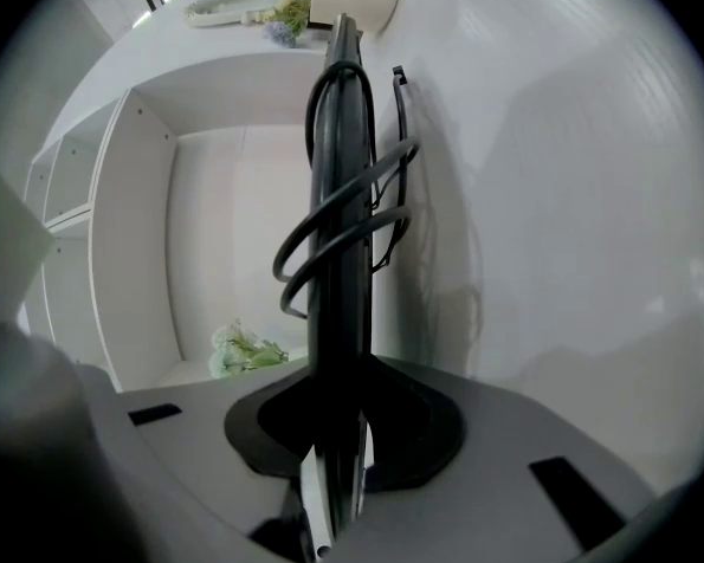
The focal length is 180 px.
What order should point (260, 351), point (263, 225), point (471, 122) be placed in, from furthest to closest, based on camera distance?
point (263, 225) > point (260, 351) > point (471, 122)

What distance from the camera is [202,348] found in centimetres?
42.5

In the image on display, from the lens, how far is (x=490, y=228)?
81 millimetres

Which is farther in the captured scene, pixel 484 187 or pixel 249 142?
pixel 249 142

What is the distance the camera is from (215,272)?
0.415m

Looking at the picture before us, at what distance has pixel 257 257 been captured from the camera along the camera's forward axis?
0.436m

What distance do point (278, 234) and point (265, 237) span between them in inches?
1.39

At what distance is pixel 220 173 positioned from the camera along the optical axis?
37.6cm

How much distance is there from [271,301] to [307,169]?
14.53 inches

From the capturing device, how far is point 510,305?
7.3 cm

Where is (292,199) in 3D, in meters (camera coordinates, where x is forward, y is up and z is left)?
(0.432, 0.216, 0.156)

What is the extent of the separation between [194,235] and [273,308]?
0.301 m

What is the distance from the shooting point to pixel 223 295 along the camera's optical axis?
42.7cm

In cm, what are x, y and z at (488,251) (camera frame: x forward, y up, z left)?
(8.6, 1.6, -7.6)

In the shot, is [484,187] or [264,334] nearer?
[484,187]

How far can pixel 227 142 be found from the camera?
1.187ft

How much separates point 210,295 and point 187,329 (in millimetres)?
139
